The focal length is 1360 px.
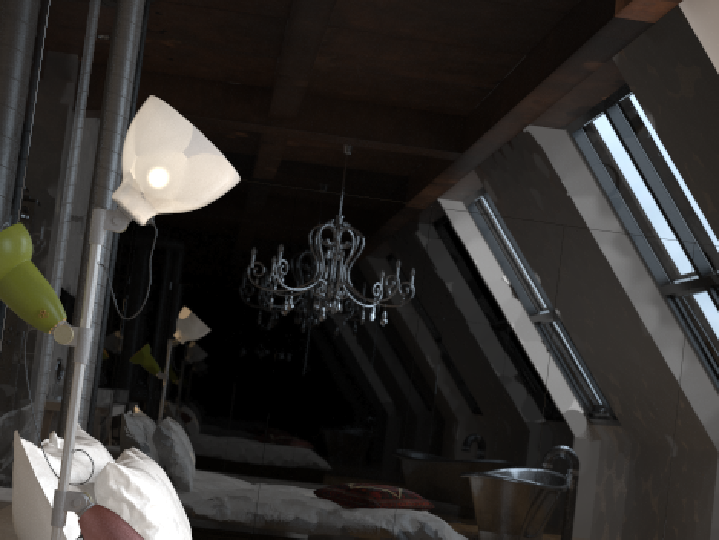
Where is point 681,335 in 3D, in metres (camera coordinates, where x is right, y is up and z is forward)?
(1.58, -0.32, 6.71)

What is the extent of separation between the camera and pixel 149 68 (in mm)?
6525

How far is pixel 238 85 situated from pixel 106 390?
1591mm

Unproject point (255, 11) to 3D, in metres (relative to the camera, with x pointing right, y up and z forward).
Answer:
(-0.51, 1.25, 6.61)

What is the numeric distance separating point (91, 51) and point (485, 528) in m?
2.90

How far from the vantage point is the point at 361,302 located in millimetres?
6541

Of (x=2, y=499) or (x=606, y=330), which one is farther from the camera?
(x=606, y=330)

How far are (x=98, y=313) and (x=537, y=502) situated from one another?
2.28 meters

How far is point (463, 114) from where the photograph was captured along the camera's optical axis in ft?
21.9

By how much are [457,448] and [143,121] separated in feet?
13.1

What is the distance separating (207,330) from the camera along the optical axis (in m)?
6.45

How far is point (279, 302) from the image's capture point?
6495 millimetres

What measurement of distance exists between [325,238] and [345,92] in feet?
2.35

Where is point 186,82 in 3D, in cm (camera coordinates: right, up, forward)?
(-83, 90, 654)

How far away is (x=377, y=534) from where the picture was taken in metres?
6.45

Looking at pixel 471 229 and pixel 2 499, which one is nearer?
pixel 2 499

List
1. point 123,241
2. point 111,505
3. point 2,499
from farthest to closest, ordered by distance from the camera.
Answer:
point 123,241, point 2,499, point 111,505

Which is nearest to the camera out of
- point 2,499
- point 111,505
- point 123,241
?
point 111,505

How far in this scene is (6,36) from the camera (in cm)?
351

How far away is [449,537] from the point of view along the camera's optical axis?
6493 mm

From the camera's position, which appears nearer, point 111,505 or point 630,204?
point 111,505

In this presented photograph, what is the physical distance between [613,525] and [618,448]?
0.37 m

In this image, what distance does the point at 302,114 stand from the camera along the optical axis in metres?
6.59
